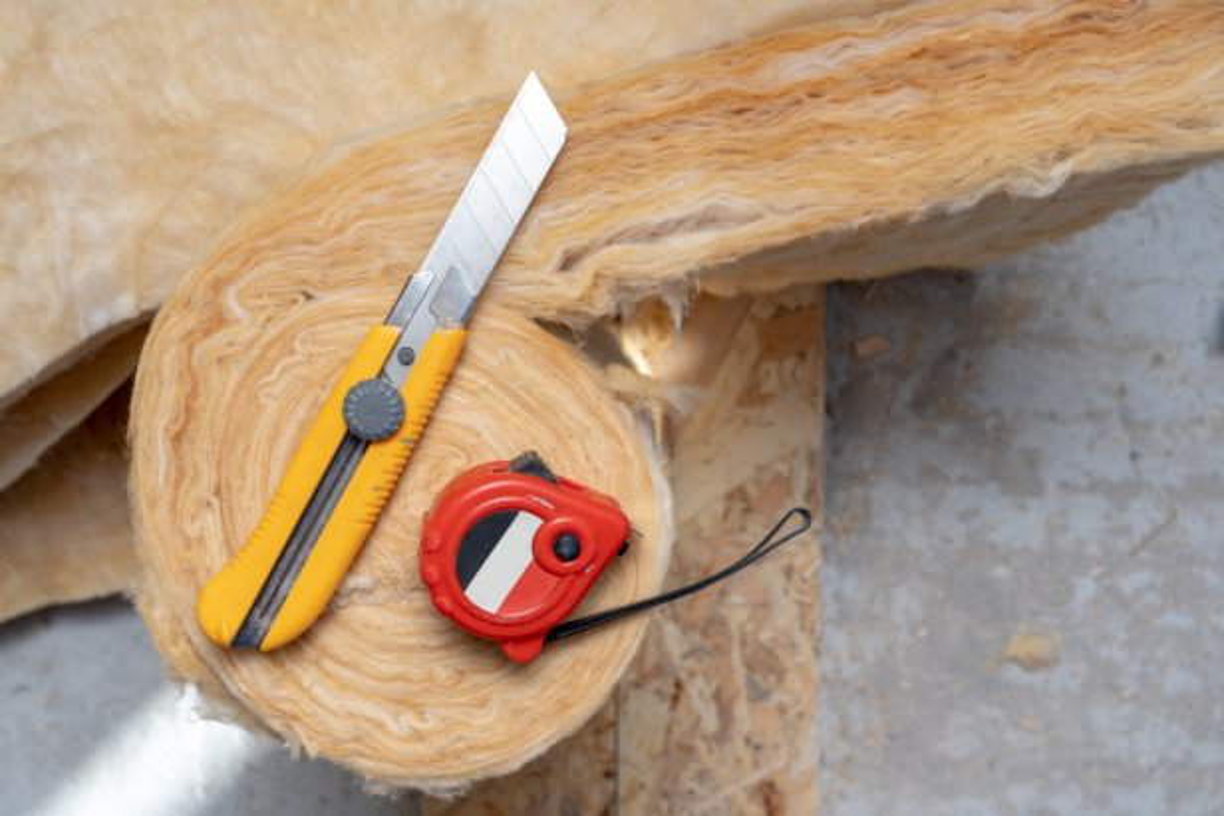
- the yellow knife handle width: 0.032 meters
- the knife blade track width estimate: 0.009 meters
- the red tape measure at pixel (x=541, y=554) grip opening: 0.064 meters
